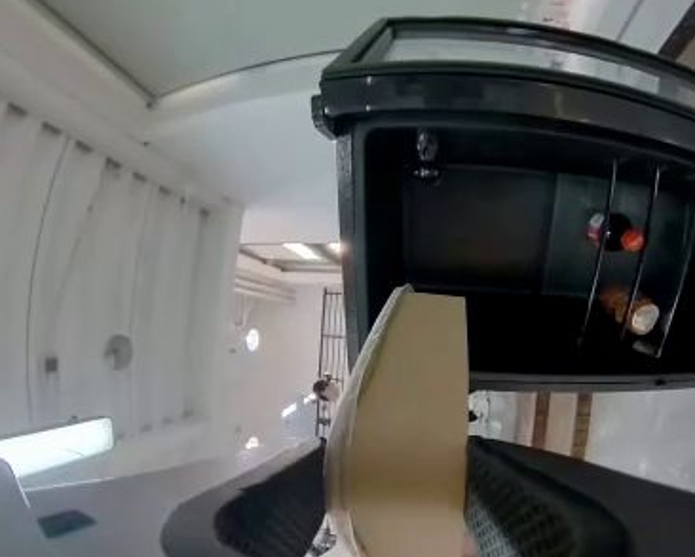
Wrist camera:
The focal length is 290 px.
Prompt: How far would I have to move to get from point [547, 194] to the container seen at [401, 419] in a straight line?
Response: That's roughly 68.7 centimeters.

Prompt: For this image, determine the depth of point [414, 502].
Response: 8.3 centimeters.

Prompt: Which is closer to where the photo was taken from, the container seen at [401, 419] or point [488, 289]?
Response: Pretty sure it's the container seen at [401, 419].

Prompt: Find the distance between point [635, 246] and the camera.
Response: The camera is 33.3 centimeters from point [635, 246].

Prompt: distance from camera to point [202, 280]?
Response: 276.7 centimeters from the camera.

Prompt: Which one's further back, point [547, 194] or point [433, 130]?
Response: Point [547, 194] is further.

Prompt: Work out how far point [534, 185] is from the camera's viewpoint.
Response: Depth: 56.5 centimeters.

Prompt: If you measured straight from point [414, 502] to point [488, 289] with a ruler, what would you get?
Response: It's about 69.0 centimeters.

